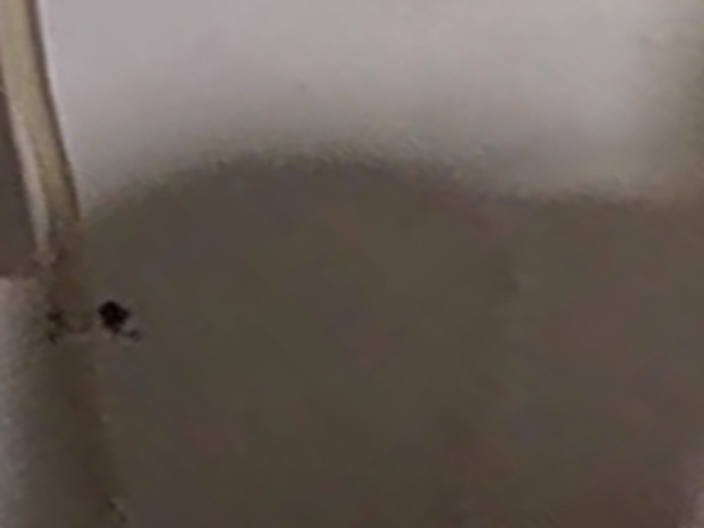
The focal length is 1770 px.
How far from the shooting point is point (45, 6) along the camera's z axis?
2.009 feet

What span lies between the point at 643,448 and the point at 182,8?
1.046ft

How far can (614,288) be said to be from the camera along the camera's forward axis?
729 millimetres

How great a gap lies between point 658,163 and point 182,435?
9.91 inches

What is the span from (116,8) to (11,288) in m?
0.150

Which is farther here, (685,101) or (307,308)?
(307,308)

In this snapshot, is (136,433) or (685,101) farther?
(136,433)

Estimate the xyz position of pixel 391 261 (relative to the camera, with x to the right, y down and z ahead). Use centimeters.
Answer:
(1.6, -0.1, 70.6)

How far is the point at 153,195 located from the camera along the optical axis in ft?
2.201

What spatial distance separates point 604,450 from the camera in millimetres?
803

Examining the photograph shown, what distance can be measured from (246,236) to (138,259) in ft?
0.147

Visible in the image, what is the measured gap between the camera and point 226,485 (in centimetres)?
81.6

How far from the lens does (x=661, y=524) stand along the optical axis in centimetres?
84.4

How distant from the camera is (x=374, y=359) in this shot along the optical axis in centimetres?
75.6

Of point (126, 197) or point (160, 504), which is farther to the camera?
point (160, 504)

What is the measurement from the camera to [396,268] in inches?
27.94

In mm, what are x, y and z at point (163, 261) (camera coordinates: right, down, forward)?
(-75, -1, 702)

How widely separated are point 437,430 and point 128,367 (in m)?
0.142

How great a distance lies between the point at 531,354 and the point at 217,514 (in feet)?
0.578

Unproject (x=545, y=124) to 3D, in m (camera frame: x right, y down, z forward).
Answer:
(0.071, -0.051, 0.652)

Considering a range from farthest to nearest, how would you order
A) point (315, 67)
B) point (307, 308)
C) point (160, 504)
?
point (160, 504) > point (307, 308) > point (315, 67)

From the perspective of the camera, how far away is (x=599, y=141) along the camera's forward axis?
2.163 feet

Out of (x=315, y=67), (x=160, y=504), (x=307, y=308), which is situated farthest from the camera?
(x=160, y=504)
